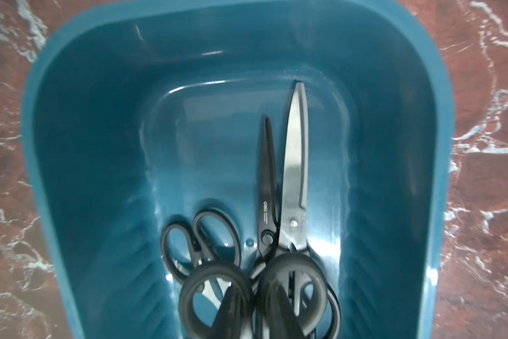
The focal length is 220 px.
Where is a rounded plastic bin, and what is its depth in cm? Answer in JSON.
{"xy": [158, 79], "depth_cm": 12.5}
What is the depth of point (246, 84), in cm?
13.5
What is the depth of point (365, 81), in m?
0.10
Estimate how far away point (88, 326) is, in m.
0.11
